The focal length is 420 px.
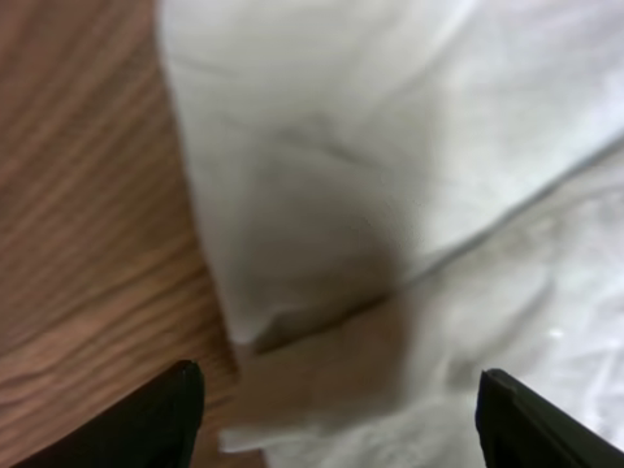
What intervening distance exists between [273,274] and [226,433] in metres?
0.06

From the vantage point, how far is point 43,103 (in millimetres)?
144

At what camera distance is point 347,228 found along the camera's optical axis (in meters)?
0.14

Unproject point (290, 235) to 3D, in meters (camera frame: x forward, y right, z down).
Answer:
(0.145, -0.007, 0.001)

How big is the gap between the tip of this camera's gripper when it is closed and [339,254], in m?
0.06

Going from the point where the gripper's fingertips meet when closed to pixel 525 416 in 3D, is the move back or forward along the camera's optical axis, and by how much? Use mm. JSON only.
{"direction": "back", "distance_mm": 25}

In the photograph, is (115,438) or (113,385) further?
(113,385)

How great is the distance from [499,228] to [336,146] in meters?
0.06

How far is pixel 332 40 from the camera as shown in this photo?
0.431 ft

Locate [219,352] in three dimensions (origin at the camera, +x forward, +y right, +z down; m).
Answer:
(0.155, -0.033, 0.043)

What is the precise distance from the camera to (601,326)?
5.50 inches

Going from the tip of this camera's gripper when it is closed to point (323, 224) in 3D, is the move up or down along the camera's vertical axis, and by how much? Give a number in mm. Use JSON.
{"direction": "up", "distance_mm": 37}

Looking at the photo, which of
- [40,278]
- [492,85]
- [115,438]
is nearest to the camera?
[115,438]

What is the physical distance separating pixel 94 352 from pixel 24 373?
1.15 inches

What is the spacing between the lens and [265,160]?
0.14 meters

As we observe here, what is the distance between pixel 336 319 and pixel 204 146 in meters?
0.07

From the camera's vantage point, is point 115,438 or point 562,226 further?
point 562,226

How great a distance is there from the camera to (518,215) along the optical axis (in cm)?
13.6

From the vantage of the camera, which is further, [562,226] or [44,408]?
[44,408]

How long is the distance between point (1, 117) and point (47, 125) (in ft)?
0.05

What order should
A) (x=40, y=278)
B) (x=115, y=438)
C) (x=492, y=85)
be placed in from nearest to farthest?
(x=115, y=438), (x=492, y=85), (x=40, y=278)

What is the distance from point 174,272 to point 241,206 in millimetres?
34

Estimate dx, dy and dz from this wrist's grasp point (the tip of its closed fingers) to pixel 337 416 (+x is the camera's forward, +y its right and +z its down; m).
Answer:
(0.055, 0.003, 0.031)

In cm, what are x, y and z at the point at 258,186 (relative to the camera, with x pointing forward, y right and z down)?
(14.2, -1.8, -1.6)

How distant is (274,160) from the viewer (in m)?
0.14

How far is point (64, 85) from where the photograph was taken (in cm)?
14.2

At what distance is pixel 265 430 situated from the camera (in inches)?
6.03
